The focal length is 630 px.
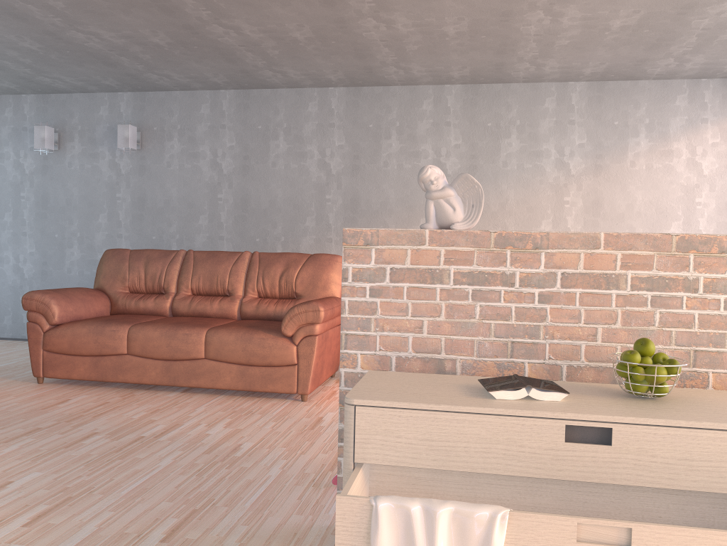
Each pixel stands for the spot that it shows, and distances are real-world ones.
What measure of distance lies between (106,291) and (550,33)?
384cm

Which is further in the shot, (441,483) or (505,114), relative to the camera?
(505,114)

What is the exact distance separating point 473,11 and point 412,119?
1778mm

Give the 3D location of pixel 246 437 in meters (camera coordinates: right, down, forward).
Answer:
(-0.61, 0.86, 3.28)

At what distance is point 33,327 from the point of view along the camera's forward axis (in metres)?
4.39

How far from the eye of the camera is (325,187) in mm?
5780

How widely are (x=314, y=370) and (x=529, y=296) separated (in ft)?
7.75

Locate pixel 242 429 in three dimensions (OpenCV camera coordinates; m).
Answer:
(-0.66, 0.85, 3.42)

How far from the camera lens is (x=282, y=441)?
324 centimetres

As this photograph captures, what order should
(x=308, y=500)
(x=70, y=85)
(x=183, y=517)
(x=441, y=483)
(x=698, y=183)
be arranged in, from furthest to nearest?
1. (x=70, y=85)
2. (x=698, y=183)
3. (x=308, y=500)
4. (x=183, y=517)
5. (x=441, y=483)

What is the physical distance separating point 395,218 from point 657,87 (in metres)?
2.44

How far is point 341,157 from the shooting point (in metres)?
5.75

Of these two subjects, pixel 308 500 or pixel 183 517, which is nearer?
pixel 183 517

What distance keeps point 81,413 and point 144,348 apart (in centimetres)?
66

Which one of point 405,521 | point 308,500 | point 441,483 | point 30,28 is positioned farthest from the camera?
point 30,28

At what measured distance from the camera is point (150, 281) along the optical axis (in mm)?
4993

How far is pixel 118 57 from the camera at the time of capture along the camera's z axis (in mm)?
4977

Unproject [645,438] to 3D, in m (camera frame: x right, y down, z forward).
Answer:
(0.65, 0.38, 1.46)

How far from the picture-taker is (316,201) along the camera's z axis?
5.80m

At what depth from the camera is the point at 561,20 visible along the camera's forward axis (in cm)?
398

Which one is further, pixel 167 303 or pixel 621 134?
pixel 621 134

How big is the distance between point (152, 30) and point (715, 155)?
4.49 m

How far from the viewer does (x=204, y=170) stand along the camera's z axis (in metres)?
5.98
